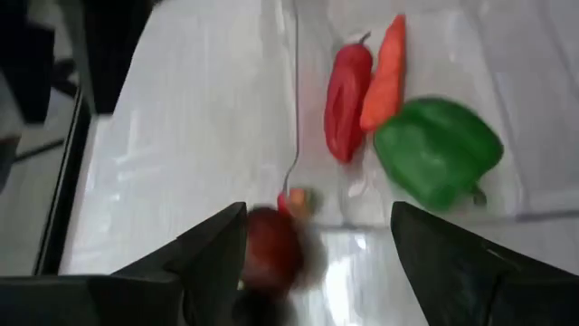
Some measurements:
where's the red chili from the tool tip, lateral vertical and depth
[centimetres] right: 4 cm, then up: 2 cm, then forward: 16 cm
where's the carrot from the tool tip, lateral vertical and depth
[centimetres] right: 7 cm, then up: 4 cm, then forward: 18 cm
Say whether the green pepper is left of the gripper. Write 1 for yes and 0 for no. 0
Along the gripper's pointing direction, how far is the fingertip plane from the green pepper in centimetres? 8 cm
